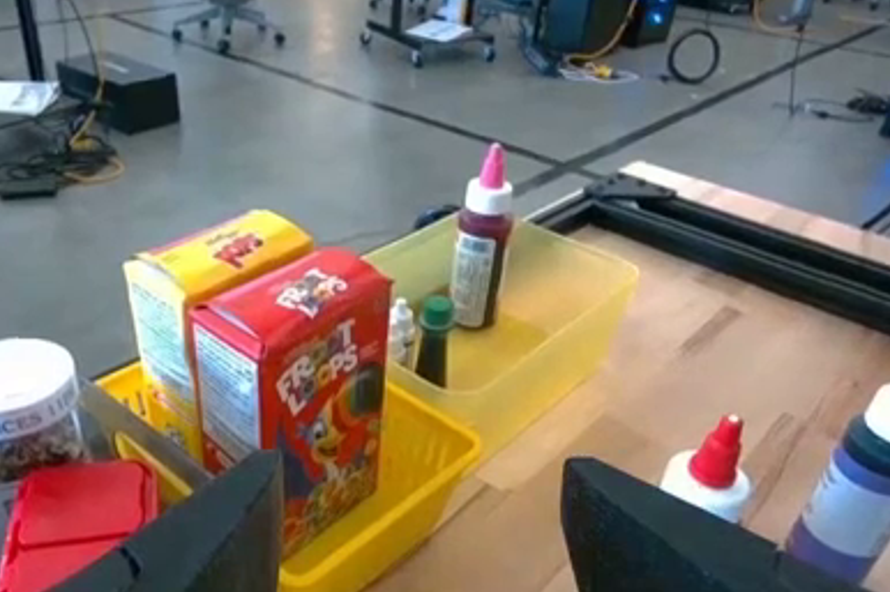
Query: As the camera sees it, on which side, right or left, is the small red-bodied bottle at (485, 217) free to be touched without a sideways swipe also catching the spice jar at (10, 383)?
Result: right
Query: To get the spice jar sliding away from the small red-bodied bottle at (485, 217), which side of it do I hit, right or left, camera view?
Result: right
Query: If each object's y is its pixel distance from the top edge of the image, which is farther from zero, the small red-bodied bottle at (485, 217) or the spice jar?
Result: the spice jar
Query: With the picture turned half a revolution, where would the gripper lie relative to the small purple bottle at (886, 438), right or left?
Result: right
Query: Turn the image upside down: which of the spice jar or the small red-bodied bottle at (485, 217) would now appear lower?
Result: the small red-bodied bottle
Query: In the camera image, which side of the small purple bottle at (886, 438), left or right, is the one nearer the gripper?
Result: left
